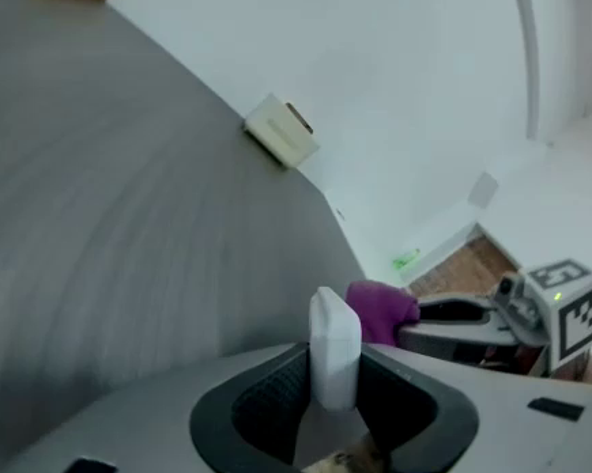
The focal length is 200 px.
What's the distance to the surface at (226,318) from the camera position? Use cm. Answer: 15.6 centimetres.
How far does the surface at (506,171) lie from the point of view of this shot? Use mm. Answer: 913 millimetres.
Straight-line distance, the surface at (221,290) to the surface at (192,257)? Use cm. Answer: 3.7 centimetres.
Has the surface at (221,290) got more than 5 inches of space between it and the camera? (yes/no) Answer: Yes.
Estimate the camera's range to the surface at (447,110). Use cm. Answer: 68.1 centimetres.
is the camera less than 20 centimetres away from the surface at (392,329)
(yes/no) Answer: Yes.
